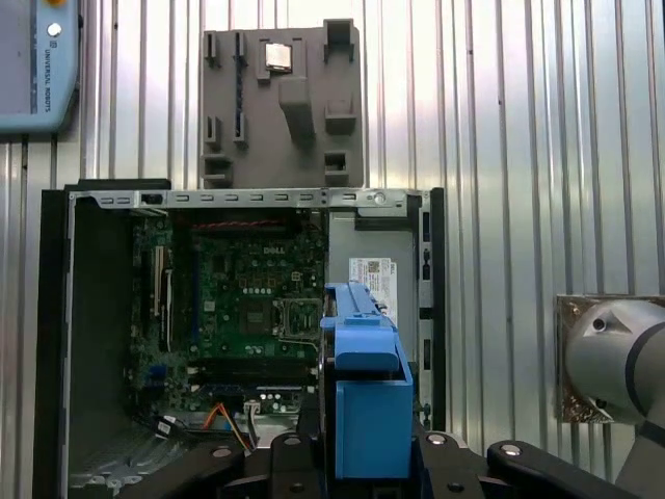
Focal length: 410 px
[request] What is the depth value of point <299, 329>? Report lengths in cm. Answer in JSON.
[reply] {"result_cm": 50.6}
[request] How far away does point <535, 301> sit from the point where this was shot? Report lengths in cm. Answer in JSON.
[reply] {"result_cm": 52.9}
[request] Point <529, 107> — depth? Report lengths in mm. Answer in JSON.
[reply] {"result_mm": 543}
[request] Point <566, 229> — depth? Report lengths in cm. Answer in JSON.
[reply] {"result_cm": 53.3}
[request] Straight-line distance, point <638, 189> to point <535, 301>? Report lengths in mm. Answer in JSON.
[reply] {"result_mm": 202}
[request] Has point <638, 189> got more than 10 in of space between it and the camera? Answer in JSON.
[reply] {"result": true}
